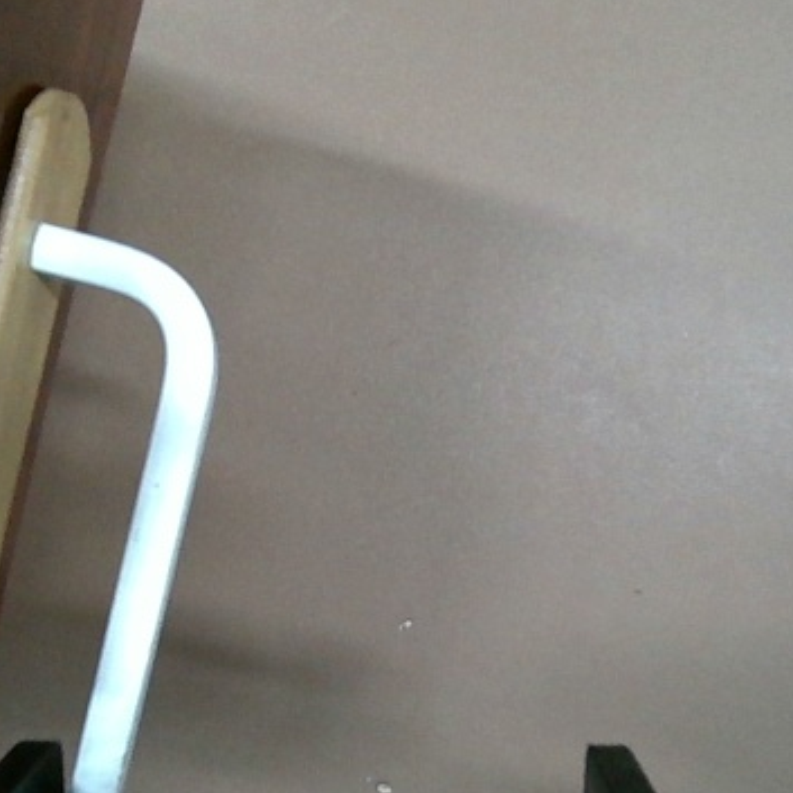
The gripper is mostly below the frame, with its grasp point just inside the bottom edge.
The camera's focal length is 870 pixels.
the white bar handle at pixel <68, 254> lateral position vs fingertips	Left by 1.5 in.
